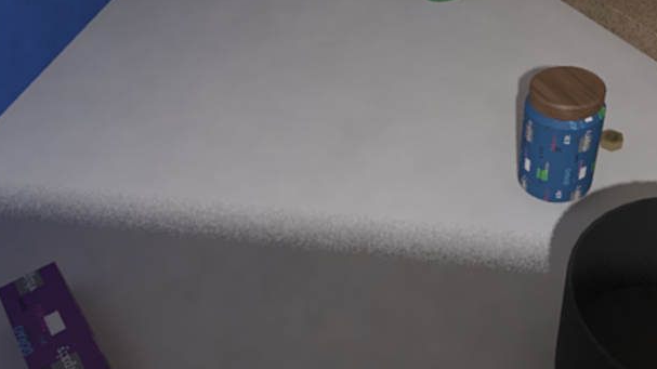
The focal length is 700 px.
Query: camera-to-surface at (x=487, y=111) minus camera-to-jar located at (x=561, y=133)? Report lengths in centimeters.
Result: approx. 16.6 cm
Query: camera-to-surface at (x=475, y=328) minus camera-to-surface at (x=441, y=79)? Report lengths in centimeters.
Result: approx. -24.7 cm
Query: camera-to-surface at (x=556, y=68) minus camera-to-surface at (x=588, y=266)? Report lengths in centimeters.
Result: approx. 9.0 cm
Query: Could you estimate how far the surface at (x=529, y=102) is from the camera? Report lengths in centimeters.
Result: approx. 56.7 cm
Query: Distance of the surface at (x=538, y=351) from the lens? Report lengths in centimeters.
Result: approx. 50.1 cm
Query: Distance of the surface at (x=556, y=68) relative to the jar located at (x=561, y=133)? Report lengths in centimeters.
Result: approx. 6.2 cm
